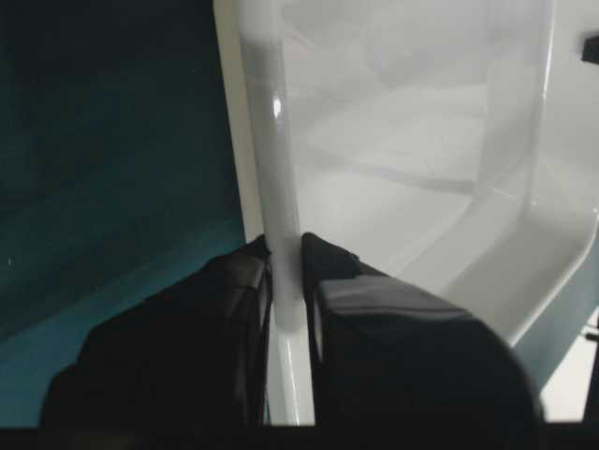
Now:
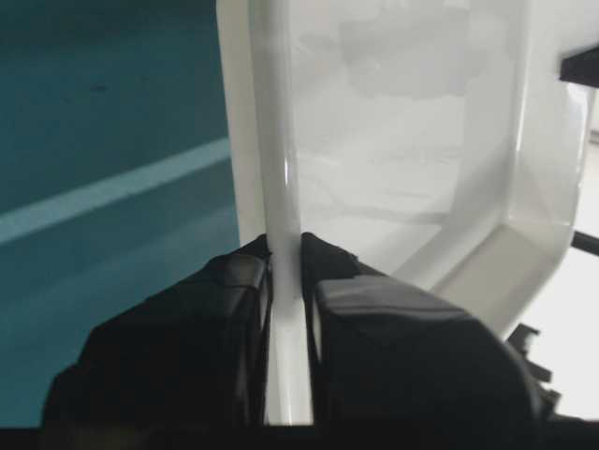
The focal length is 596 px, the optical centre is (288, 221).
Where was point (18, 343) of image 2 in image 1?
out of view
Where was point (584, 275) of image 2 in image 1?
out of view
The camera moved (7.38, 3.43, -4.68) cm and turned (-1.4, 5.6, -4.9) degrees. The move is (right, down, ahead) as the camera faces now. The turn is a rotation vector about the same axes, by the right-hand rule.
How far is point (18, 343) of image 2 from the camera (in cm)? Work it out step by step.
Match in image 1: out of view, so can't triangulate
Depth by eye ~ 27.3 cm
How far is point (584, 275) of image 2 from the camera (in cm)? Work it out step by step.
Match in image 1: out of view, so can't triangulate
Depth by eye ~ 132.9 cm
